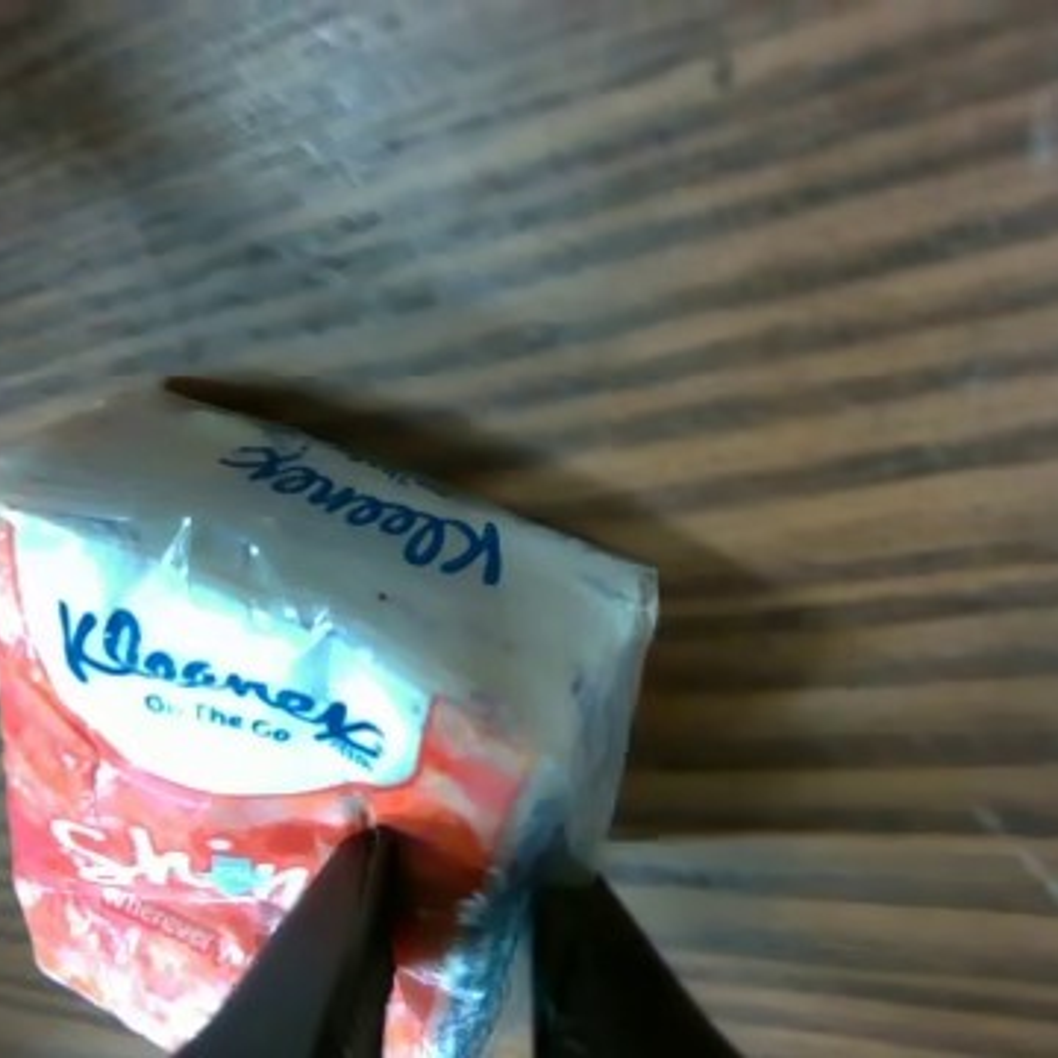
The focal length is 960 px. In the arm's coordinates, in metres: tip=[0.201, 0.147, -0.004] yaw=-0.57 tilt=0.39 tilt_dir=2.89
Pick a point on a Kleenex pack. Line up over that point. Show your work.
Kleenex pack: at (280, 692)
Where the gripper would land: (458, 877)
Gap right in the image: about -0.012 m
Gap up in the image: about 0.027 m
Image right, in the arm's axes = (cos(yaw), sin(yaw)) = (cos(-0.57), sin(-0.57)) = (0.842, -0.540)
Image up, in the arm's axes = (-sin(yaw), cos(yaw)) = (0.540, 0.842)
Move = gap right * image right + gap up * image up = -0.012 * (0.842, -0.540) + 0.027 * (0.540, 0.842) = (0.004, 0.029) m
Target = tip + move = (0.201, 0.147) + (0.004, 0.029) = (0.205, 0.176) m
Length of the move = sqrt(0.004^2 + 0.029^2) = 0.029 m
Lined up already (within 0.02 m)? 0.029 >= 0.02, so no
